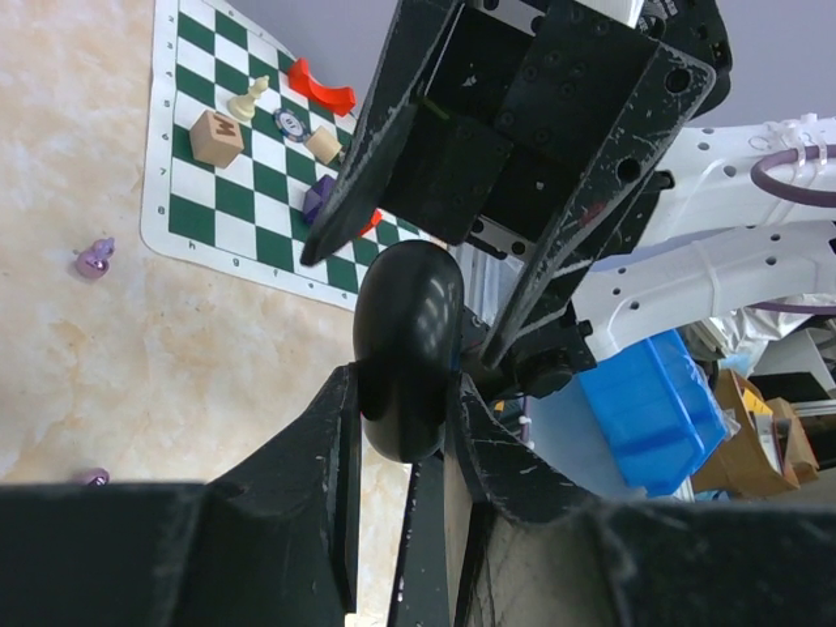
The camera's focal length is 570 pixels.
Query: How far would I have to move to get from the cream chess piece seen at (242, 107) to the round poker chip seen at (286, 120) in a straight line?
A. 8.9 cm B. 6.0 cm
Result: B
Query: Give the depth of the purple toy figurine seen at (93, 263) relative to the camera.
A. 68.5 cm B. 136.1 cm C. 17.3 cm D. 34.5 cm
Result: D
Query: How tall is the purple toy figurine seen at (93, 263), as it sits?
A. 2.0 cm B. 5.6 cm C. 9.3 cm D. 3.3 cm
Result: A
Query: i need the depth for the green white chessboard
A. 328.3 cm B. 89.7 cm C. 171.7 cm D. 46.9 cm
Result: D
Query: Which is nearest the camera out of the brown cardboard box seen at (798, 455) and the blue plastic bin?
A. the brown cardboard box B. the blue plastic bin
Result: B
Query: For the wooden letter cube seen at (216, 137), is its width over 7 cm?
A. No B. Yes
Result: A
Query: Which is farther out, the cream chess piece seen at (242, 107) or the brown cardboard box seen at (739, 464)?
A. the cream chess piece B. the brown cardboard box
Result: B
